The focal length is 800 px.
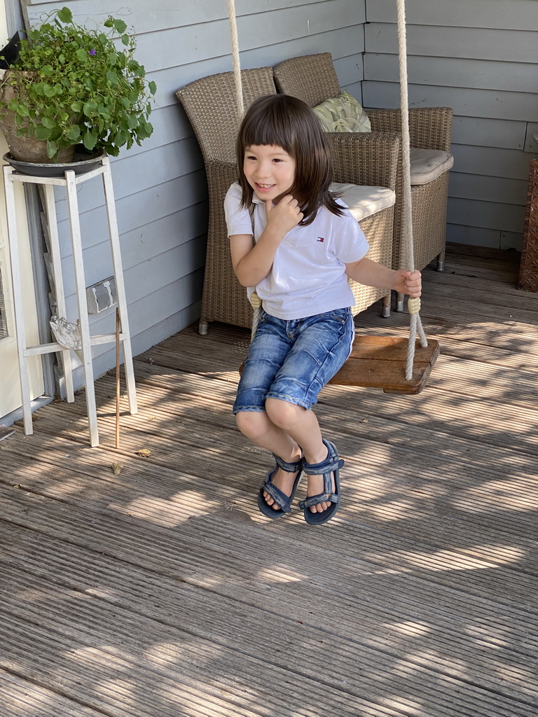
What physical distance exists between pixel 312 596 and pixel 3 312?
141 centimetres

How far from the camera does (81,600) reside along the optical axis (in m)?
1.93

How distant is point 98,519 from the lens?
2.22 m

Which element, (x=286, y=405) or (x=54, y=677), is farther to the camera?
(x=286, y=405)

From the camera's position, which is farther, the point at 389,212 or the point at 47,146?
the point at 389,212

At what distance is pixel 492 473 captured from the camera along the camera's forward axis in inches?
94.7

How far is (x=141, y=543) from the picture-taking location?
212 centimetres

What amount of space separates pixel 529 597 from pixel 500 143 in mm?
2779

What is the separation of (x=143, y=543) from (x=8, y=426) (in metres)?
0.82

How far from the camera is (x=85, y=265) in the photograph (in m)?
2.80

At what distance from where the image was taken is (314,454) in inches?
83.9

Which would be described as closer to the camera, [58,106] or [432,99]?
[58,106]

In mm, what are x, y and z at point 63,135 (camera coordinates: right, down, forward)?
(-576, -625, 2240)

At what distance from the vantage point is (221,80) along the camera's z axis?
126 inches

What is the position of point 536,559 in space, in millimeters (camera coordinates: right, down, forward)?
(682, 514, 2039)

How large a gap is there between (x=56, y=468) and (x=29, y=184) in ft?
3.00

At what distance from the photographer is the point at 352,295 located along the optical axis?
226 cm

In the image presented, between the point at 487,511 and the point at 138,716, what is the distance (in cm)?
111

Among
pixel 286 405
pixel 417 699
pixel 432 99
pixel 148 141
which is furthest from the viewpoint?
pixel 432 99

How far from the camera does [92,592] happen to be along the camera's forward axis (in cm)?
195

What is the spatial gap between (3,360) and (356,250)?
1.25 metres

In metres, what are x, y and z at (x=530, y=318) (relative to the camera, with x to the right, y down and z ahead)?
(1.13, -0.17, 3.46)

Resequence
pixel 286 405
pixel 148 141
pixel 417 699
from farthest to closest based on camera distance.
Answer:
pixel 148 141 → pixel 286 405 → pixel 417 699
